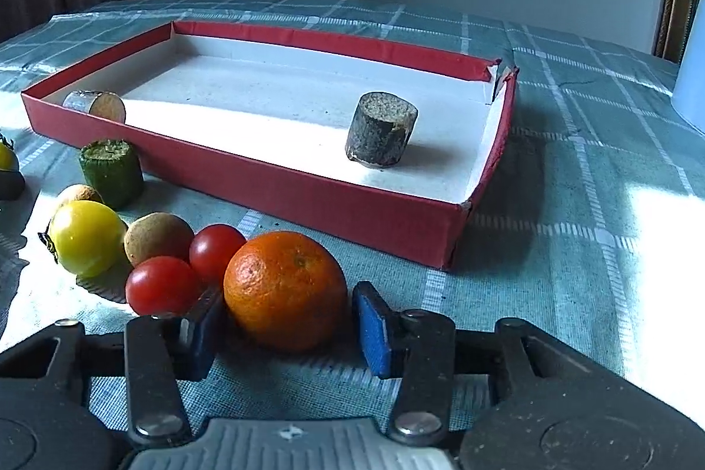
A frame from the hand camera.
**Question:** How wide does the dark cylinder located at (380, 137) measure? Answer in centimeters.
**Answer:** 3.4 cm

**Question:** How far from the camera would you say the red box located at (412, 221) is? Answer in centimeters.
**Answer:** 17.3 cm

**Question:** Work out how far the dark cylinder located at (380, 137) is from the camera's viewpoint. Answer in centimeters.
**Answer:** 23.6 cm

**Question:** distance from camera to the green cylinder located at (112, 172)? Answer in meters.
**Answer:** 0.218 m

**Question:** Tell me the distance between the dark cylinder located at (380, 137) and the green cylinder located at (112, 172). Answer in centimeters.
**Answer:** 14.5 cm

